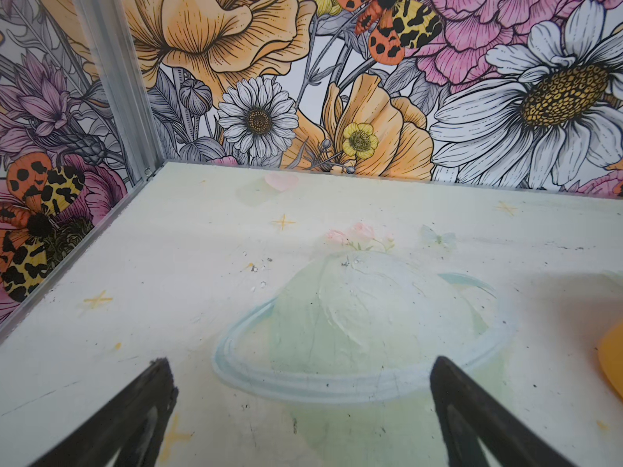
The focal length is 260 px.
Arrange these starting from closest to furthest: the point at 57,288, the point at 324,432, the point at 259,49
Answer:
the point at 324,432 → the point at 57,288 → the point at 259,49

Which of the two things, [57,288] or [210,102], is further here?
[210,102]

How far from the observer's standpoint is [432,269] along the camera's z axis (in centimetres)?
29.7

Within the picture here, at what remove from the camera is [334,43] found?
1.202ft

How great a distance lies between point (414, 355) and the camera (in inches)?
8.76

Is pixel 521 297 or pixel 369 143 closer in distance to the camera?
pixel 521 297

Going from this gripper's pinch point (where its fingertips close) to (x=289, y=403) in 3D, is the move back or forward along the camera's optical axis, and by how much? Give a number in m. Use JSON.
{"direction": "forward", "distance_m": 0.095}

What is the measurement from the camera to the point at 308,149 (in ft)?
1.508

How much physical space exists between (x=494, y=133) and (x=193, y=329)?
50.4cm

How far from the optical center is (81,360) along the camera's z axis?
0.663 ft

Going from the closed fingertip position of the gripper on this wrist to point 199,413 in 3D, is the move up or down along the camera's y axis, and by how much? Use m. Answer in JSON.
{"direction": "down", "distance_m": 0.068}

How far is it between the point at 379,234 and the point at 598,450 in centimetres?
22.9

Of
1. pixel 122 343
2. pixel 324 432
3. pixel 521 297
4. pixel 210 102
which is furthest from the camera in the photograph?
pixel 210 102

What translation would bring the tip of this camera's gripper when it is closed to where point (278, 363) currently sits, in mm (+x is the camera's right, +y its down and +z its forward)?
(-23, 48, 115)

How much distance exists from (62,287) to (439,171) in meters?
0.542

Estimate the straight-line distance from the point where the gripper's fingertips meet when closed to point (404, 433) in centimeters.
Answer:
13.5

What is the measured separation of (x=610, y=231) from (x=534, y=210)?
92 millimetres

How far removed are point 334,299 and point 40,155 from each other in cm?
36.5

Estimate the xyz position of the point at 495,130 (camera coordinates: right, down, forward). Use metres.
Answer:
(0.296, -0.157, 0.427)

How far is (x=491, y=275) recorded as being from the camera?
0.297m

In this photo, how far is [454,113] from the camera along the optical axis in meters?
0.414

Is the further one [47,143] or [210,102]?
[210,102]

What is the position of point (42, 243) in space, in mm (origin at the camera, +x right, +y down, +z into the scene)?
(-318, 11, 301)

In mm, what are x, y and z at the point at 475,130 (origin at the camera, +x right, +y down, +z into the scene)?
(266, -157, 428)

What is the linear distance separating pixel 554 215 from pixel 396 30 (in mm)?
340

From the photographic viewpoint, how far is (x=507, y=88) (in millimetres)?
392

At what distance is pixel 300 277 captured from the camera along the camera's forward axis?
276 mm
